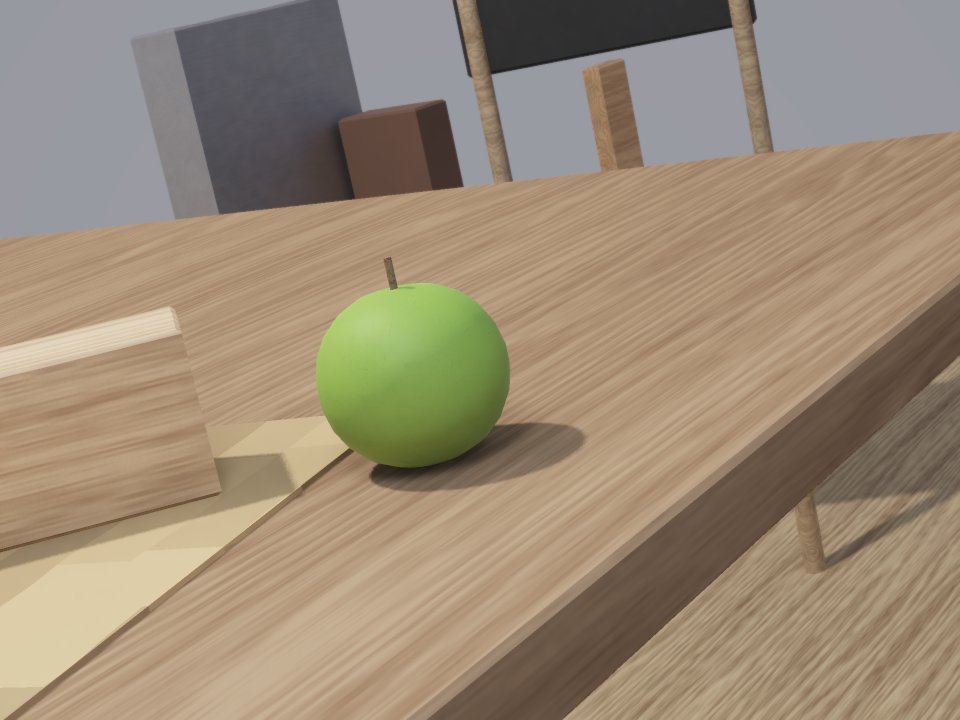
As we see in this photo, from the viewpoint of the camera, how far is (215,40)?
248.0 cm

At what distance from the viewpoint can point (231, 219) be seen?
4.092 ft

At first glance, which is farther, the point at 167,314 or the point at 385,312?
the point at 167,314

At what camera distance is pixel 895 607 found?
6.705ft

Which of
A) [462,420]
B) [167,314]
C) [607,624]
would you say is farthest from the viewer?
[167,314]

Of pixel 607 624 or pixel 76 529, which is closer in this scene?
pixel 607 624

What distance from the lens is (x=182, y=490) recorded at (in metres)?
0.549

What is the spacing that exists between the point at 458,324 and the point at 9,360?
0.481 feet

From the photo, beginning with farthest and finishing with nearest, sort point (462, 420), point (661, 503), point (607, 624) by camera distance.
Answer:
point (462, 420) → point (661, 503) → point (607, 624)

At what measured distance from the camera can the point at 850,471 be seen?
8.314 feet

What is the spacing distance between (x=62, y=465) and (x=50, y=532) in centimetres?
2.2

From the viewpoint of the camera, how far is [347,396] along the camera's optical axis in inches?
20.49

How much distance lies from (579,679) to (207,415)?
0.291 meters

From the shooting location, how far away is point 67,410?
0.537 meters

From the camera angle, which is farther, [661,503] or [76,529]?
[76,529]

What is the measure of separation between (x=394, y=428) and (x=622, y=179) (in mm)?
552

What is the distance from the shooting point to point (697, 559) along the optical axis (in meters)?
0.467

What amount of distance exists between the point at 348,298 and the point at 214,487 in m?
0.308

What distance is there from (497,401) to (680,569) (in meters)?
0.096

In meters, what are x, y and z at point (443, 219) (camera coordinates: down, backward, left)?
(-0.085, -1.036, 0.022)

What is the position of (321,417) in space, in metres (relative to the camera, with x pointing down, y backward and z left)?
(0.021, -0.624, 0.057)

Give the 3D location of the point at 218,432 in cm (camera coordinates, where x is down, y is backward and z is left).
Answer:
(2.7, -63.4, 9.6)

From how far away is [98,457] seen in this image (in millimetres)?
542
